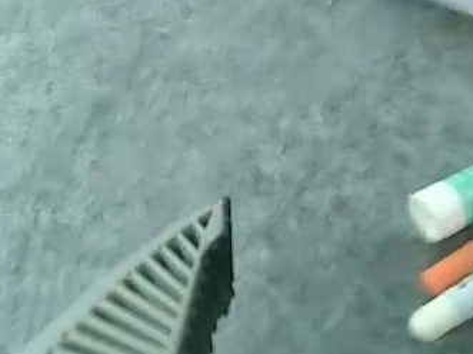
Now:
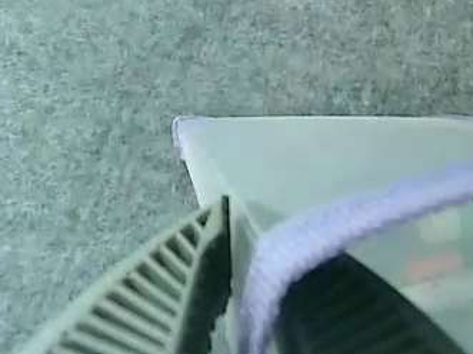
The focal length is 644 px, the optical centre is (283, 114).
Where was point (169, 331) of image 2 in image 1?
on the gripper
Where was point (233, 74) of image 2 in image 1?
[158, 135]
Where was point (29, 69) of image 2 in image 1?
out of view
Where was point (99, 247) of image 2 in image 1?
out of view
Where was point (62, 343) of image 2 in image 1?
on the gripper
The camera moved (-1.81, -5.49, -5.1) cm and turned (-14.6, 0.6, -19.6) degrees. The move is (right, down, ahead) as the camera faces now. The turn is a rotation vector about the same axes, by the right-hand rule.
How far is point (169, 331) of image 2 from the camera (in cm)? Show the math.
Same point in image 1: it moves with the camera, so can't triangulate
Depth by eye ≈ 9.6 cm
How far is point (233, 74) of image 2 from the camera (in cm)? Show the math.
Same point in image 1: (158, 135)
Lens distortion: small
Corrected for the turn = (158, 135) rotated by (14.6, -0.6, 19.6) degrees = (176, -75)
Disparity in y = -75 − 74 = -149 px
Pixels from centre = -75 − 114 = -189 px
Depth = (focal length × move down − pixels from centre × move ahead) / disparity = (644 × (-5.49) − (-189) × (-5.1)) / (-149) = (-3535.56 − 963.9) / (-149) = -4499.46 / (-149) = 30.2 cm
